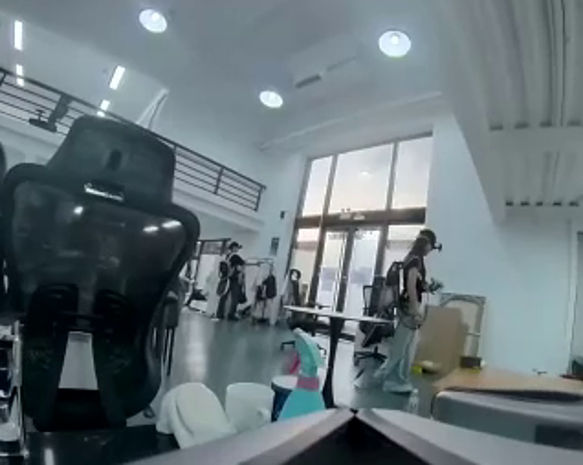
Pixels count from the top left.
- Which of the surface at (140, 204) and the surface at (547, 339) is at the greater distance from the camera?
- The surface at (547, 339)
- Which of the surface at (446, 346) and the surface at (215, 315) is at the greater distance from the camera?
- The surface at (215, 315)
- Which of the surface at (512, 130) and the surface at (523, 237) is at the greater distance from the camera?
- The surface at (523, 237)
